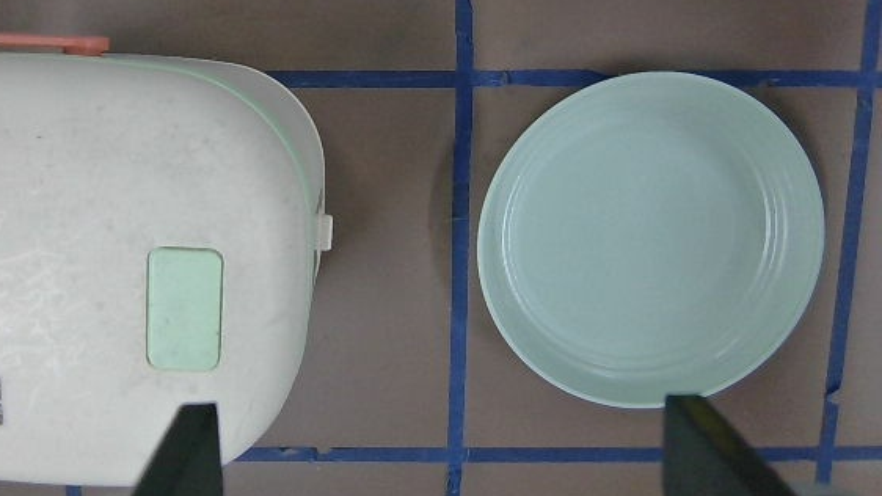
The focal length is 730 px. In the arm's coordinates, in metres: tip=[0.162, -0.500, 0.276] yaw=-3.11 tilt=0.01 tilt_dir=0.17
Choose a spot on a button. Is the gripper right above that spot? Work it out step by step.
Button: at (185, 277)
Where the gripper would land: (410, 202)
Offset right in the image ≈ -0.082 m
Offset up in the image ≈ 0.007 m, ignoring height (the point only appears below the landing spot because of the viewpoint)
Image right, in the arm's axes = (cos(yaw), sin(yaw)) = (cos(-3.11), sin(-3.11)) = (-1.000, -0.032)
Image up, in the arm's axes = (-sin(yaw), cos(yaw)) = (0.032, -1.000)
Move = offset right × image right + offset up × image up = -0.082 × (-1.000, -0.032) + 0.007 × (0.032, -1.000) = (0.082, -0.004) m
Goal = tip + move = (0.162, -0.500) + (0.082, -0.004) = (0.244, -0.504) m
Length of the move = √(0.082² + (-0.004)²) = 0.082 m
Lined up (within 0.02 m)? 0.082 ≥ 0.02, so no
